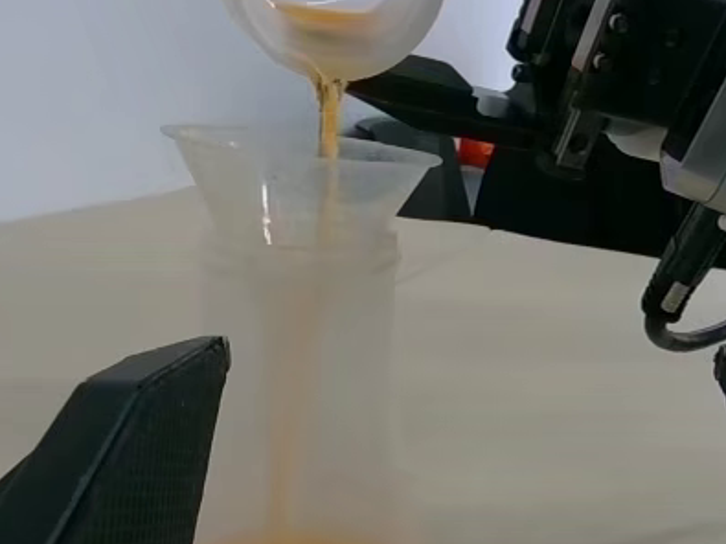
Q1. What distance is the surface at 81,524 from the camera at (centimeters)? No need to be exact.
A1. 6 cm

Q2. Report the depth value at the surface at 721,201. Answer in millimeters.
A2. 156 mm

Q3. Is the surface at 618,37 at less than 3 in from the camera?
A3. no

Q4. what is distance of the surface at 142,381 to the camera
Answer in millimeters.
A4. 76 mm

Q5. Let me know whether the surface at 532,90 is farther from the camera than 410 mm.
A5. no

